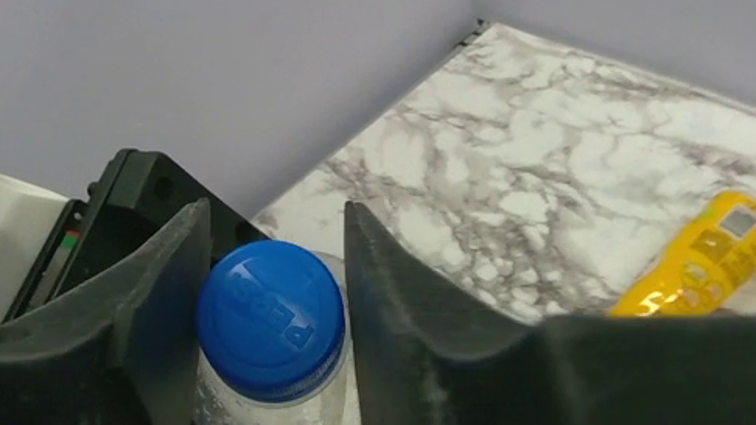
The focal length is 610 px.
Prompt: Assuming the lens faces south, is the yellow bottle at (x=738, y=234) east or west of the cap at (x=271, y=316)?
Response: west

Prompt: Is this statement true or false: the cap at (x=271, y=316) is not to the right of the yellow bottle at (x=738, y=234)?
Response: true

